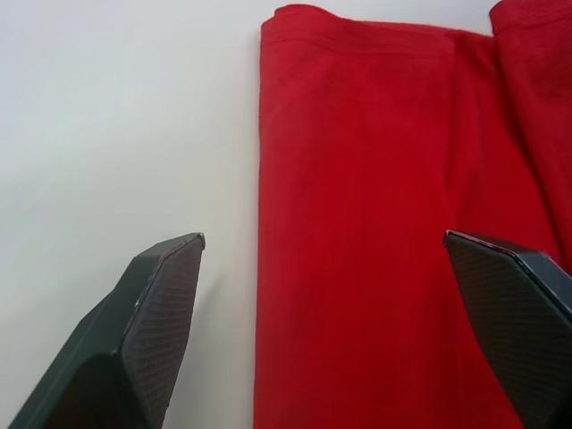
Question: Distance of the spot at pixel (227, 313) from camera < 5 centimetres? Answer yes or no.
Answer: no

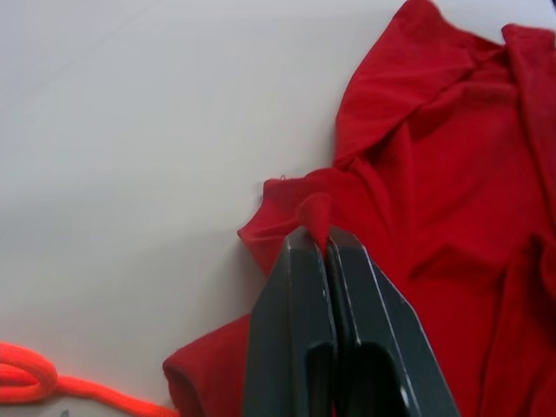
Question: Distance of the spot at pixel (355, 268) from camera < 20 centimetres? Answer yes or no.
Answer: yes

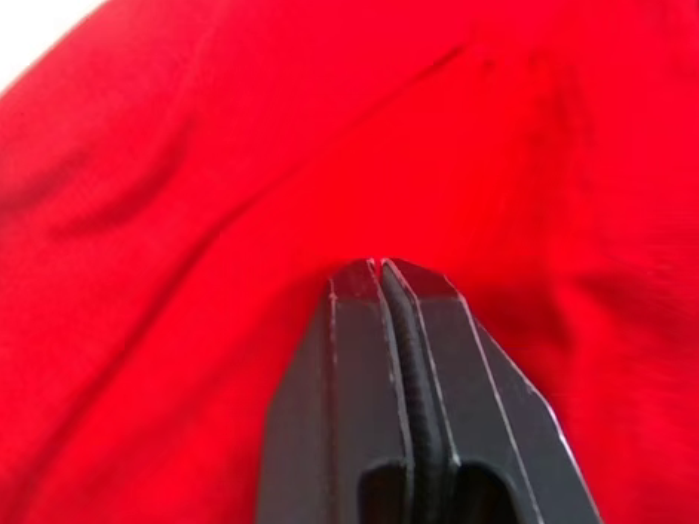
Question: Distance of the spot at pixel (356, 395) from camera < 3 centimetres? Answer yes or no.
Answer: no

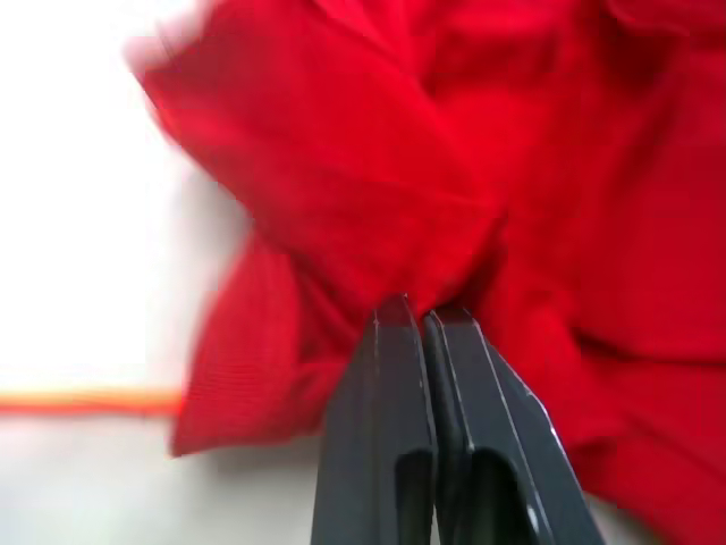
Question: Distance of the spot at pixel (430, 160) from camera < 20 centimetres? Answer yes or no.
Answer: yes

